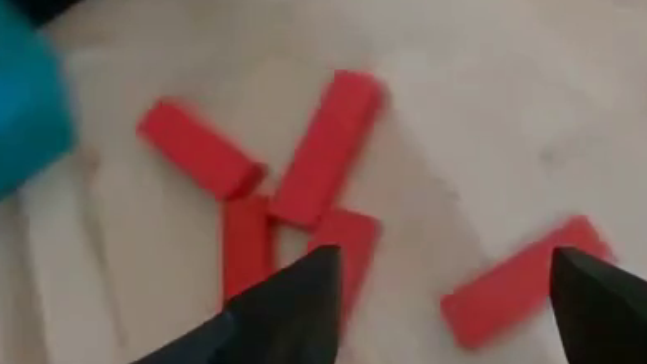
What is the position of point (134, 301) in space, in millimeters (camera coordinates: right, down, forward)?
(-102, 66, 315)

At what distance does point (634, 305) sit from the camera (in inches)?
2.81

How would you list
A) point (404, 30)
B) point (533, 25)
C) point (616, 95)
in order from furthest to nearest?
point (404, 30) → point (533, 25) → point (616, 95)

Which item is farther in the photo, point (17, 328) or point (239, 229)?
point (17, 328)

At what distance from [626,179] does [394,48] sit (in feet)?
0.487

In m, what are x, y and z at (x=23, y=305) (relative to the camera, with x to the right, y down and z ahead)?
(-0.175, 0.073, 0.345)

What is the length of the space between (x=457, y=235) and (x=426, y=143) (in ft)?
0.178

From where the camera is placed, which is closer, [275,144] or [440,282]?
[440,282]

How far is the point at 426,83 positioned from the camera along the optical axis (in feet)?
0.964

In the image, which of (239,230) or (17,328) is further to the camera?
(17,328)

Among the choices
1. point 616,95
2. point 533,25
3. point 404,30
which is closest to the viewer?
point 616,95

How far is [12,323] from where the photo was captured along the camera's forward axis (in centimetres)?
34.3

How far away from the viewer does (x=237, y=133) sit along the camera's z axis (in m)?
0.333

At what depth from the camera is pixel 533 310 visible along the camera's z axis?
0.229 m

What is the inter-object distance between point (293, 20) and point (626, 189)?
22.6 cm

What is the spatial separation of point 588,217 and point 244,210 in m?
0.180

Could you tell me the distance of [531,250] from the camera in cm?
23.7

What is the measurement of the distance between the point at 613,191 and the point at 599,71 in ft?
0.215

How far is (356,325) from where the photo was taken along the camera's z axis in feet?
0.853

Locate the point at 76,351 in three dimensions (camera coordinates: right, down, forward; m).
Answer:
(-0.133, 0.093, 0.318)

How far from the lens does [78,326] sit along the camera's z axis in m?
0.324

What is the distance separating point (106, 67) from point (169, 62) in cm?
5.4

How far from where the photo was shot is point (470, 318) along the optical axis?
0.782ft
